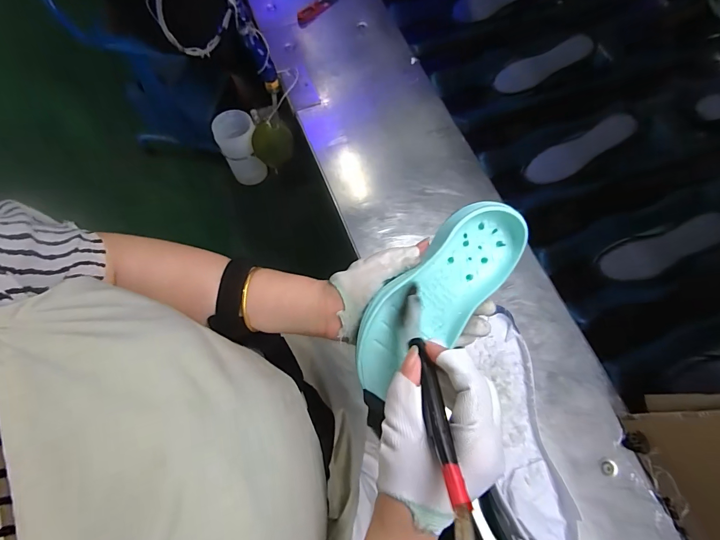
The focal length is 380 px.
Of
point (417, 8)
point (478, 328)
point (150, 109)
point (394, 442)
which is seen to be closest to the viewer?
point (394, 442)

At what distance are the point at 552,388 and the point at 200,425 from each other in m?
0.424

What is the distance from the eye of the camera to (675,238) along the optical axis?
54.1 cm

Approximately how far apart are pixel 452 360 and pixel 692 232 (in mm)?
507

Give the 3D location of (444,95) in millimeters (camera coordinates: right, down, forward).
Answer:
(153, -317, 683)

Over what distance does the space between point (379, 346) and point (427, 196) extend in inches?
11.88

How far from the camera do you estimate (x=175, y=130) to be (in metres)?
1.183

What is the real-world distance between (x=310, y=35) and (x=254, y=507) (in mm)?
702

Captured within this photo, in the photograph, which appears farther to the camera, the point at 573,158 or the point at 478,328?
the point at 573,158

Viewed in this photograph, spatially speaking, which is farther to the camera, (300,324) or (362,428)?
(362,428)

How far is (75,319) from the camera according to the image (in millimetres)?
199

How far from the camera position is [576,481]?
43.0cm

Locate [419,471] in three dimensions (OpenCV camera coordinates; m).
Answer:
(0.037, 0.125, 0.235)

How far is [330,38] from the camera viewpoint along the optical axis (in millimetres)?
654

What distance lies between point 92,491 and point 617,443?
1.714ft

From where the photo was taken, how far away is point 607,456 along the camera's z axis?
17.48 inches

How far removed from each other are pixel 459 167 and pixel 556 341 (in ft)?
0.926

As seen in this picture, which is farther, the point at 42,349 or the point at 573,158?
the point at 573,158

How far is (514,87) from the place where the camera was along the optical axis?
26.85 inches

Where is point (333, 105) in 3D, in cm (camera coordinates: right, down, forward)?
(-4.3, -26.8, 61.6)

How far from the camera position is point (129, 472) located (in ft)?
0.553

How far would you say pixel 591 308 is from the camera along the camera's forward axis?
0.549m

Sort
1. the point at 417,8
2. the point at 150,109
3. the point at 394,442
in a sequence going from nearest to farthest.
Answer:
the point at 394,442 < the point at 417,8 < the point at 150,109
